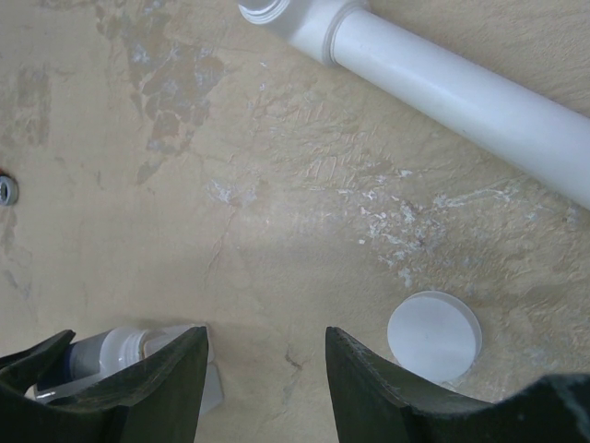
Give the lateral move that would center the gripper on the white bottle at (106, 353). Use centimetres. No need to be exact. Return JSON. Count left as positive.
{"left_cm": 10}
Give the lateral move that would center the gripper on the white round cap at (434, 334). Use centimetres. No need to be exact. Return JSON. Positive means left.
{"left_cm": -8}
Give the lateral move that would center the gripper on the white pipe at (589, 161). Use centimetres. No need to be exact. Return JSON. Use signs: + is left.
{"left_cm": -11}
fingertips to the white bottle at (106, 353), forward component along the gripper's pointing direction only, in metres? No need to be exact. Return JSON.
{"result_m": 0.05}
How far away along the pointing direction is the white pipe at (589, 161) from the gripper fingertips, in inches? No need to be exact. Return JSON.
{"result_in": 1}
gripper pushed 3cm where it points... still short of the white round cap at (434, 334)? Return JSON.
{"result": false}
